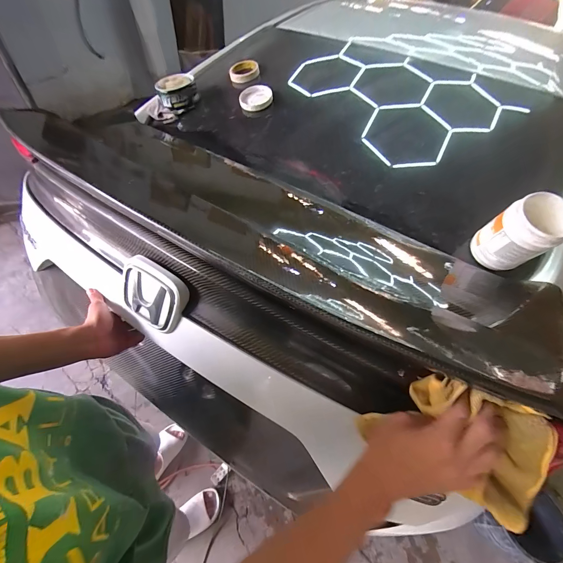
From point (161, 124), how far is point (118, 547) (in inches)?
38.37

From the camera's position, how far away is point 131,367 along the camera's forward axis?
23.58 inches

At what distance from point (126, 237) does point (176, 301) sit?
0.133m

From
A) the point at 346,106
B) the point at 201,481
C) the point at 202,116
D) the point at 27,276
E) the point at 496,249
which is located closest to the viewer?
the point at 496,249

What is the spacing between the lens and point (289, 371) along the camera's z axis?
1.315ft

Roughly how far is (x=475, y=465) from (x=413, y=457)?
64mm

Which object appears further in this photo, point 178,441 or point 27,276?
point 27,276

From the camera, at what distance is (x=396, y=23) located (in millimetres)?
1388

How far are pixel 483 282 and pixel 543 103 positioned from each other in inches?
62.34

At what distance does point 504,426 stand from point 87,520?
17.22 inches

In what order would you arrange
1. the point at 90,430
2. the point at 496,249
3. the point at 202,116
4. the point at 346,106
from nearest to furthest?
the point at 90,430 → the point at 496,249 → the point at 202,116 → the point at 346,106

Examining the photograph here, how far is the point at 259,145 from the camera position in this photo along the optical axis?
0.771 meters

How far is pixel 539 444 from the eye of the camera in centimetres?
29.4

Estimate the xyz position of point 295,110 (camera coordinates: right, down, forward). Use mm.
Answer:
(38, -485, 811)

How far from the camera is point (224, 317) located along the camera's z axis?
0.422 m

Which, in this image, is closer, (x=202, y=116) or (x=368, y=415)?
(x=368, y=415)

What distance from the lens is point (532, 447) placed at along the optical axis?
0.295 m

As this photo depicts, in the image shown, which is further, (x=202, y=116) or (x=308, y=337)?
(x=202, y=116)

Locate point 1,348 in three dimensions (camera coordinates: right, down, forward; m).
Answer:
(-0.378, 0.091, 0.364)

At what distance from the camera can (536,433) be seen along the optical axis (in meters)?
0.296

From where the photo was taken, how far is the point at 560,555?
0.907 meters

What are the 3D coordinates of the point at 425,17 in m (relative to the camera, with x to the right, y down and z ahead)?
(0.710, -1.307, 1.442)

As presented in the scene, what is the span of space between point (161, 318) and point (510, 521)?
494 millimetres
